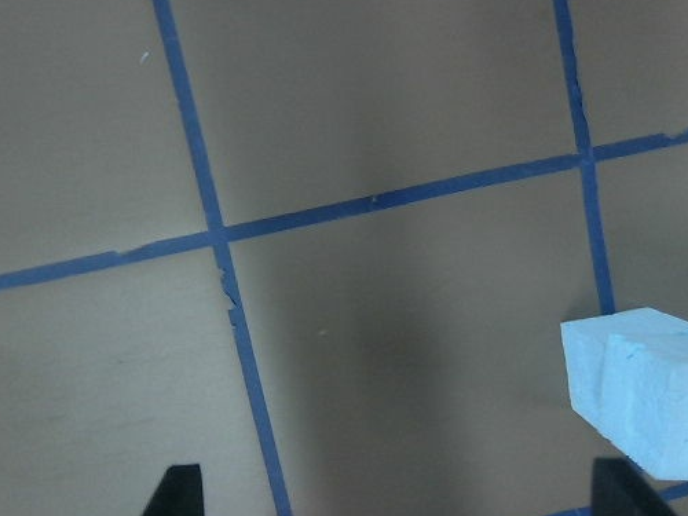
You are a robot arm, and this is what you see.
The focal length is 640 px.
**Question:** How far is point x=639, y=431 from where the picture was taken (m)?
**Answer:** 0.333 metres from the camera.

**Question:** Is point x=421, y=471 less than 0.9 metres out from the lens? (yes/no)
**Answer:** Yes

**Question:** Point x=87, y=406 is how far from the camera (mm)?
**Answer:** Close to 408 millimetres.

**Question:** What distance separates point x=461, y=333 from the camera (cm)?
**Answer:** Depth: 41.9 centimetres.

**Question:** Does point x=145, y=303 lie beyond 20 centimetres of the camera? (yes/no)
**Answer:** Yes

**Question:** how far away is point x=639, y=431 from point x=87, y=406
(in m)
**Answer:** I'd say 0.326 metres.

